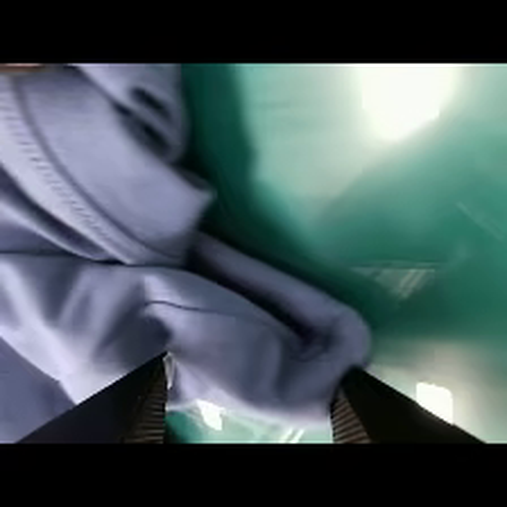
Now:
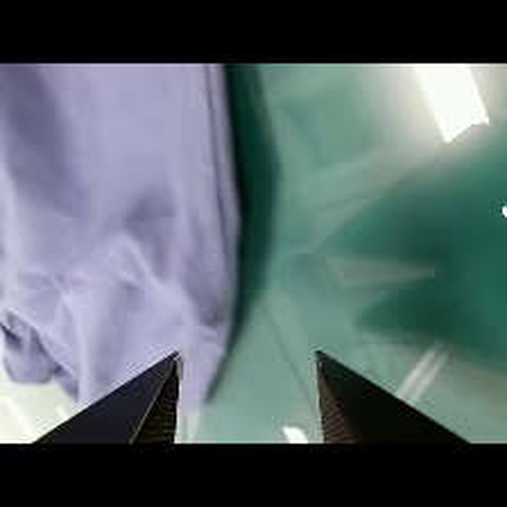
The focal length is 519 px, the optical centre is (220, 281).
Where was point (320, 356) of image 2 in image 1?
on the gripper
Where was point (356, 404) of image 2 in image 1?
on the gripper
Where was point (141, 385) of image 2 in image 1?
on the gripper
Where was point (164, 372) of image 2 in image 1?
on the gripper
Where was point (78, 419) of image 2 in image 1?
on the gripper
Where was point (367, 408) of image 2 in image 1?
on the gripper
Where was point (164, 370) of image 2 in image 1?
on the gripper
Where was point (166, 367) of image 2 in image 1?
on the gripper
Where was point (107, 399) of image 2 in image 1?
on the gripper
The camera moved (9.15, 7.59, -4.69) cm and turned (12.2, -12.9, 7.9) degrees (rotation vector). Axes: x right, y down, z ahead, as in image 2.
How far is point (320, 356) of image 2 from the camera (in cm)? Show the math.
Same point in image 1: it moves with the camera, so can't triangulate
Depth ≈ 18.9 cm
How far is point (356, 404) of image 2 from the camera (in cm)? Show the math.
Same point in image 1: it moves with the camera, so can't triangulate
Depth ≈ 14.8 cm
